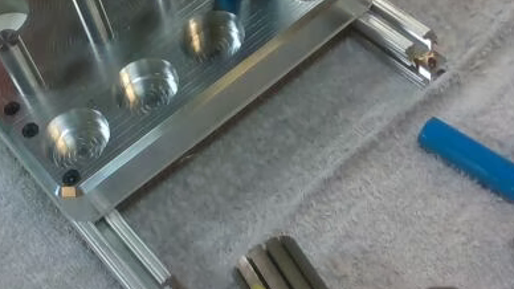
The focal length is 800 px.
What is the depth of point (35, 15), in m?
0.512
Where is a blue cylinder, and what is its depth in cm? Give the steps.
Location: (500, 174)
Opposite edges: (466, 174), (483, 145)
Span in the image = √((483 - 466)² + (174 - 145)²) = 34 px
Real span ≈ 1.8 cm
Depth = focal length · real span / span in the image = 800 · 1.8 / 34 = 42.4 cm
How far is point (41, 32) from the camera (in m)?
0.503
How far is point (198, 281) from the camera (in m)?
0.449
